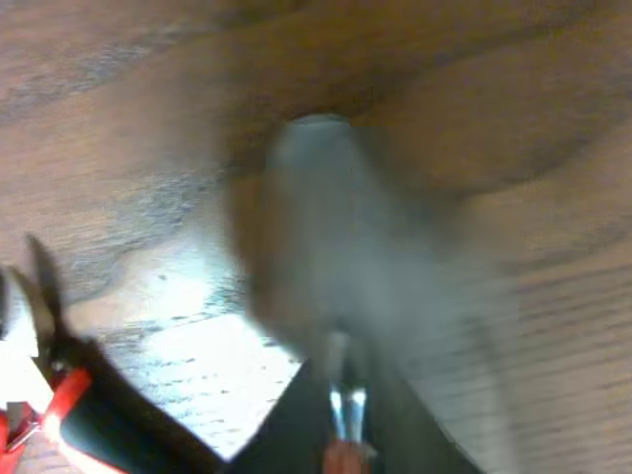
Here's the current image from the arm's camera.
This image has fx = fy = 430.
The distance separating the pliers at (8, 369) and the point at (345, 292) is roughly seventy-two millimetres.
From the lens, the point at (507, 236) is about eighty-five millimetres away.
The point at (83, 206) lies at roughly eighty-eight millimetres from the camera.
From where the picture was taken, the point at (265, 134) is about eighty-one millimetres away.
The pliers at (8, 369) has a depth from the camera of ninety-three millimetres.
